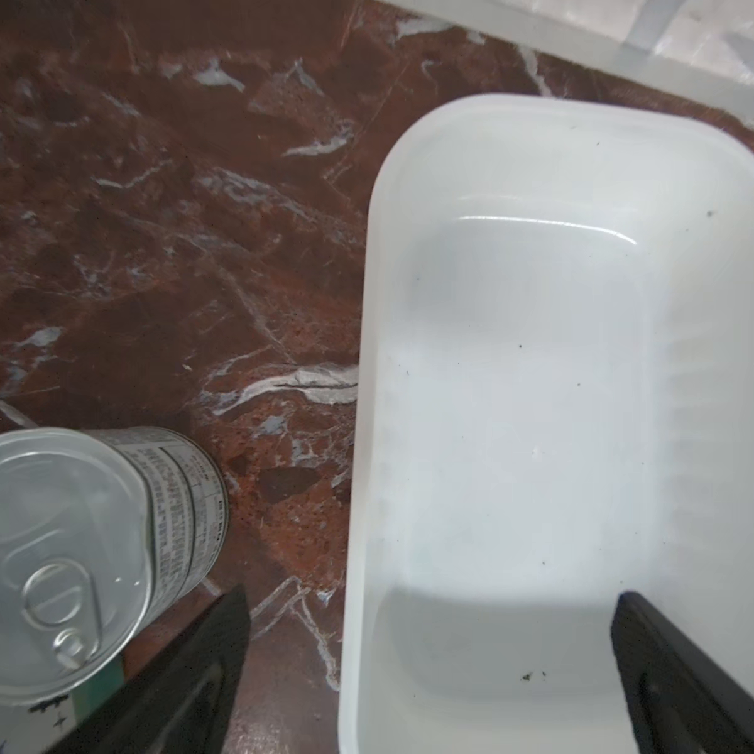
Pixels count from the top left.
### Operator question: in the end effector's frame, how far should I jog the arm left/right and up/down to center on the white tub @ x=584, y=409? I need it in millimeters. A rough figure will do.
Aligning the claw with the white tub @ x=584, y=409 in the gripper's frame takes 79mm right and 24mm down.

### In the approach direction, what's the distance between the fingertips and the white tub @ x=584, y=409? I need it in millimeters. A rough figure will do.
To be level with the white tub @ x=584, y=409, the gripper must still advance 122mm.

